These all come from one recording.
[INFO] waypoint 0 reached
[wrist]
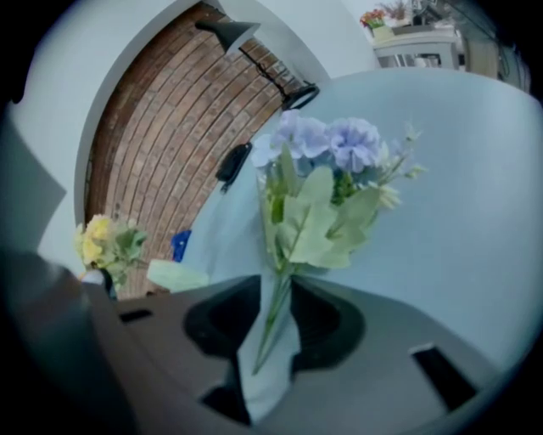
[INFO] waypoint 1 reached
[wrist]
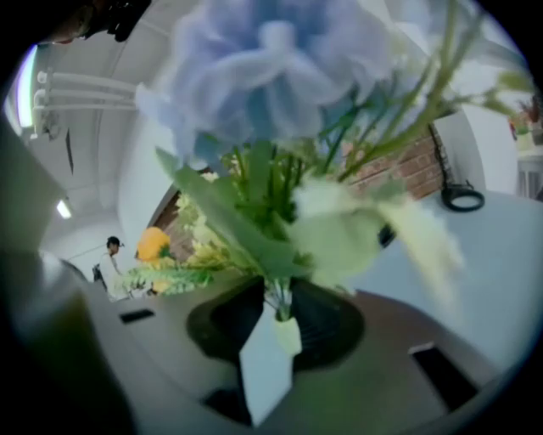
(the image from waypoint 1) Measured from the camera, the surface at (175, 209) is 38.7 in away.
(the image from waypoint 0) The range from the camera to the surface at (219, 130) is 18.9 in.
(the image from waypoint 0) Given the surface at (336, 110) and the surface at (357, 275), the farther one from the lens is the surface at (336, 110).
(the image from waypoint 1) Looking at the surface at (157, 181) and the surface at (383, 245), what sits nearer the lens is the surface at (383, 245).
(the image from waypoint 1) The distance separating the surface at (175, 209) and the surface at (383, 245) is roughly 54.9 in.
